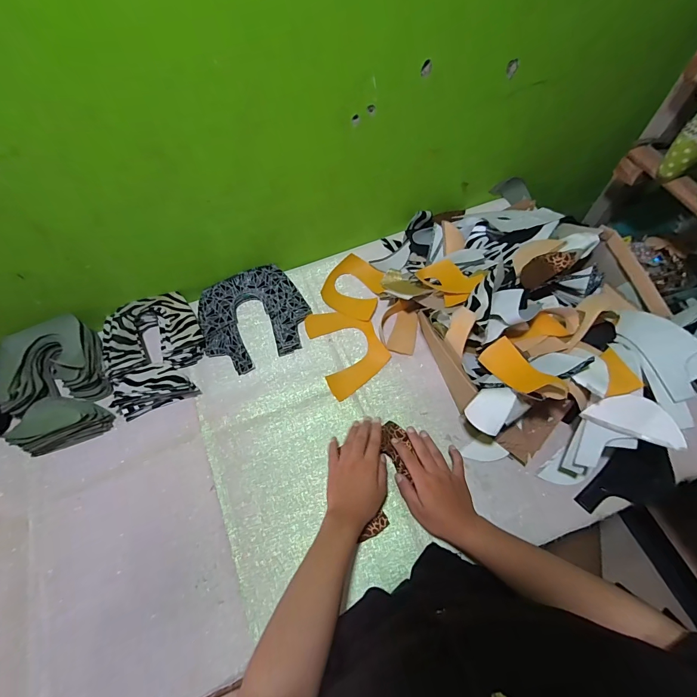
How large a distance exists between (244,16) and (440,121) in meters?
0.32

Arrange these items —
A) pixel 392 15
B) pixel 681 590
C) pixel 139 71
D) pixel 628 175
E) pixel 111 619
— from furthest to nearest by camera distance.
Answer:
pixel 681 590
pixel 628 175
pixel 111 619
pixel 392 15
pixel 139 71

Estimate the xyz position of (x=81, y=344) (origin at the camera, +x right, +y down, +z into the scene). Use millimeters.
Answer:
(-451, -7, 613)

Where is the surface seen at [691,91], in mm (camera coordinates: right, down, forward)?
(604, -452, 638)

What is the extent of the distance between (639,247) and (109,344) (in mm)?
1109

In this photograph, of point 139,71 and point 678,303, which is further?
point 678,303

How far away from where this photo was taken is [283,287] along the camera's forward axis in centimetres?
69.8

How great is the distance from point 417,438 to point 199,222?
0.50 metres

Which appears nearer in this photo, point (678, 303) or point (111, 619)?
point (111, 619)

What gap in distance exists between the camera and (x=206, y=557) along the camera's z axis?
52.5 centimetres

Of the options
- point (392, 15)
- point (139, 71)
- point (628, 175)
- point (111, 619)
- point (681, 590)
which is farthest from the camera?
point (681, 590)

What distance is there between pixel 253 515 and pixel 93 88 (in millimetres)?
573

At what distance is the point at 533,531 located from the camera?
0.53 meters

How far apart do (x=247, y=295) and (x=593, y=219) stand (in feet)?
2.85

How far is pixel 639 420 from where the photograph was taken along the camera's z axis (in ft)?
1.53

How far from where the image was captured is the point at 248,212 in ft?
2.03

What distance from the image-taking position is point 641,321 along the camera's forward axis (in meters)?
0.51

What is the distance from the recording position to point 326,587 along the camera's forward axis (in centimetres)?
38.9

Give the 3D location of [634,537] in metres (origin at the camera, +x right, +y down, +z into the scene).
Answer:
(0.911, 0.603, 1.156)

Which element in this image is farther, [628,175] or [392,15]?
[628,175]

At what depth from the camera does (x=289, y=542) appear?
0.53m

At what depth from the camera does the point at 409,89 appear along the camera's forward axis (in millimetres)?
521

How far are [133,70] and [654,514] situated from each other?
1433 millimetres
